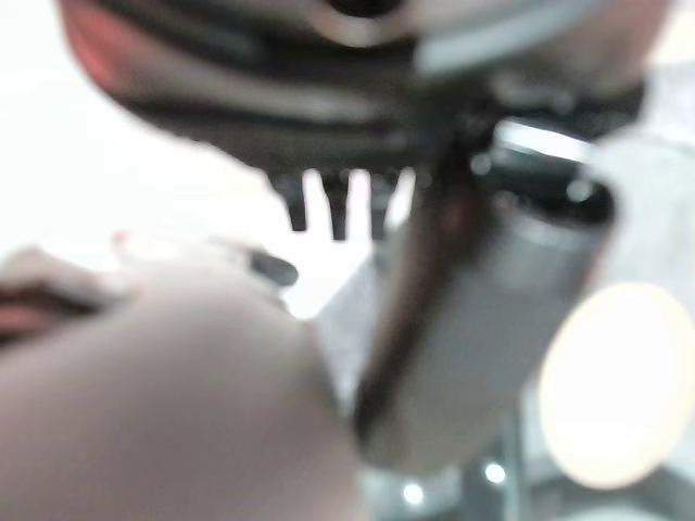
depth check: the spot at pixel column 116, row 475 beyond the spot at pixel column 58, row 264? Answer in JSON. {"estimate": false}
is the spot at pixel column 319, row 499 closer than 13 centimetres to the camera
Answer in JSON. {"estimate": true}
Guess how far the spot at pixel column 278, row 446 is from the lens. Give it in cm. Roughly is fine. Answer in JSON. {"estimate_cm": 9}
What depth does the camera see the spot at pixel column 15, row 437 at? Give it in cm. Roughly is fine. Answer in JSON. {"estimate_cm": 6}
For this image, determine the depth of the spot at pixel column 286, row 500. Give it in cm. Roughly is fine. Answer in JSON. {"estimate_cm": 8}
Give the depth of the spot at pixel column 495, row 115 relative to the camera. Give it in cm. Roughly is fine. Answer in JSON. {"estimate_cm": 5}
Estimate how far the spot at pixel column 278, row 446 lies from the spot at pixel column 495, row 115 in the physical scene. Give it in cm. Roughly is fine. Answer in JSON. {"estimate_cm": 9}
